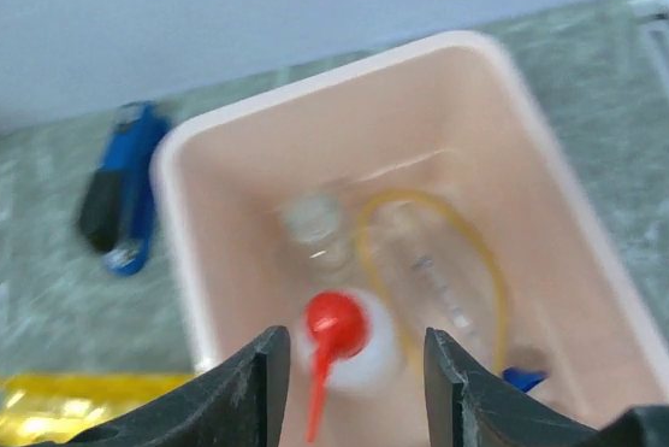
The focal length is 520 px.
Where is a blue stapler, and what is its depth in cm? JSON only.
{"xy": [117, 209], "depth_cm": 40.1}
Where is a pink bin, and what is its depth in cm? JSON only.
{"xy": [421, 121], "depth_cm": 36.4}
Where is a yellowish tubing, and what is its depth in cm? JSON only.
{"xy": [386, 196], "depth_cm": 42.4}
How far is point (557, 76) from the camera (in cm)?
46.5
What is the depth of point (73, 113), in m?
0.495
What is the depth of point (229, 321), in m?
0.287
